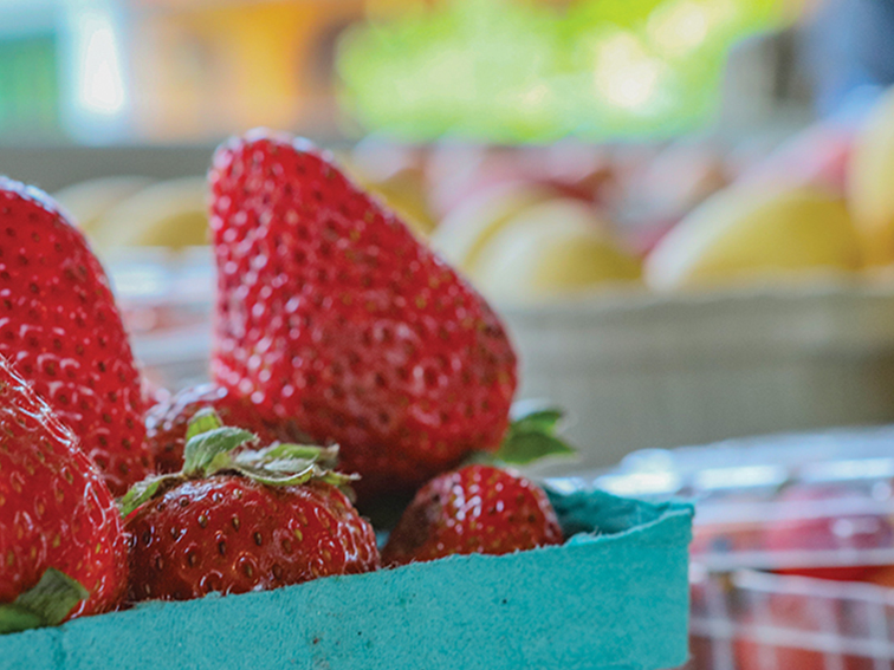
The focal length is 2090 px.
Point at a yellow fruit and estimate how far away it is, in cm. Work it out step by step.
Location: (756, 240)
Endpoints: (646, 259), (852, 223)
Apparent span = sqrt((852 - 646)**2 + (259 - 223)**2) = 209 px
Physical span ~ 6.5 cm
Depth = focal length * physical span / apparent span = 2090 * 6.5 / 209 = 65.0 cm
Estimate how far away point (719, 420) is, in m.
0.593
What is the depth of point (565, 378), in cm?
59.1
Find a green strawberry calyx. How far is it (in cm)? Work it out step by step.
Location: (240, 461)
Endpoints: (122, 496), (335, 455)
Apparent span = sqrt((335 - 122)**2 + (496 - 455)**2) = 217 px
Physical span ~ 3.0 cm
Depth = focal length * physical span / apparent span = 2090 * 3.0 / 217 = 28.9 cm
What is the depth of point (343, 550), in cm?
28.6
